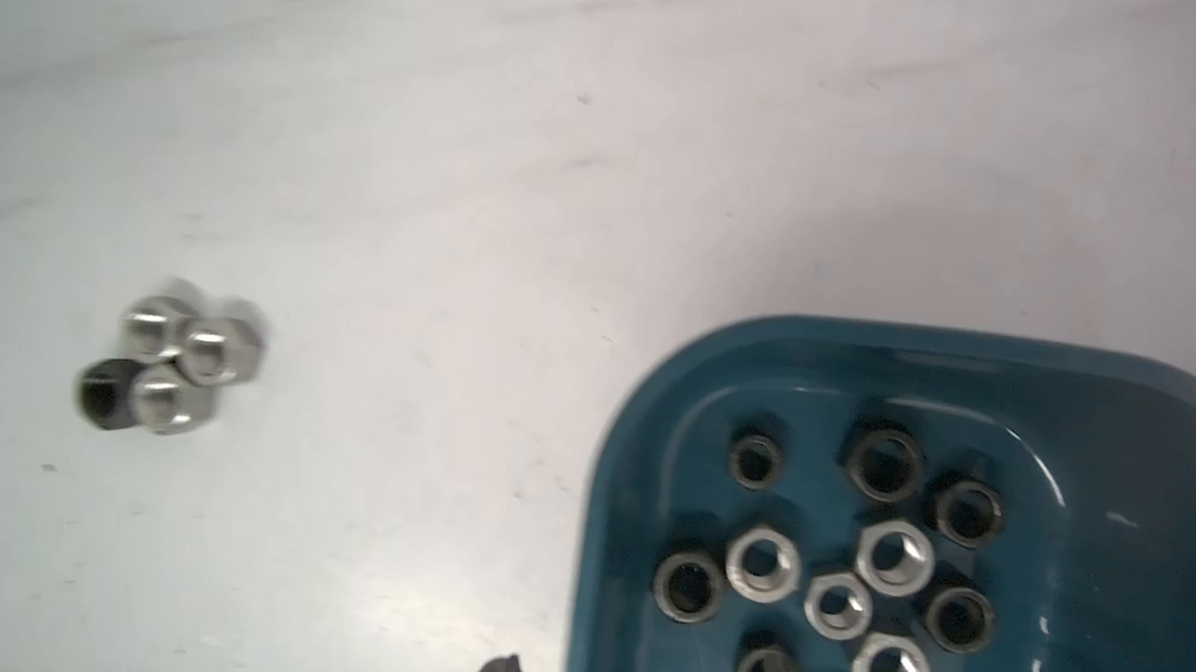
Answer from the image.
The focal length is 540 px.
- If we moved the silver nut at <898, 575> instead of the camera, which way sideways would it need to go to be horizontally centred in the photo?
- left
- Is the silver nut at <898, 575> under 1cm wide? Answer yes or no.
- no
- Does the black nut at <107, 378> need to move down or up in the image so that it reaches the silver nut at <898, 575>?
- down
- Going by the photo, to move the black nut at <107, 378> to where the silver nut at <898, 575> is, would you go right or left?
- right
